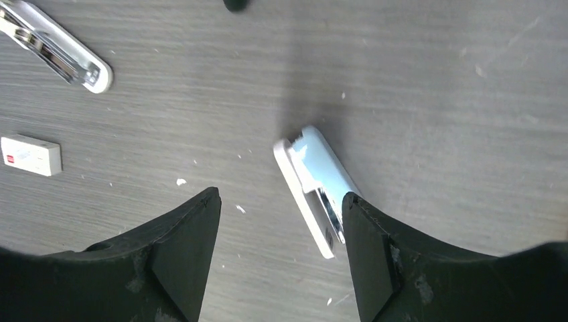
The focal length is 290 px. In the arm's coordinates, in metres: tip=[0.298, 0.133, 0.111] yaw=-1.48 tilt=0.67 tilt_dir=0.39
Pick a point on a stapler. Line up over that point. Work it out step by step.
Stapler: pixel (28, 26)
Where the gripper would land: (304, 161)
Error right in the image ≈ -0.240 m
Error up in the image ≈ 0.105 m
Image right, in the arm's axes = (cos(yaw), sin(yaw)) = (cos(-1.48), sin(-1.48)) = (0.091, -0.996)
Image up, in the arm's axes = (-sin(yaw), cos(yaw)) = (0.996, 0.091)
Move = error right × image right + error up × image up = -0.240 × (0.091, -0.996) + 0.105 × (0.996, 0.091) = (0.083, 0.249) m
Target = tip + move = (0.298, 0.133) + (0.083, 0.249) = (0.381, 0.382) m
Distance to move = √(0.083² + 0.249²) = 0.262 m
Lined up to begin with (within 0.02 m)? 0.262 ≥ 0.02, so no
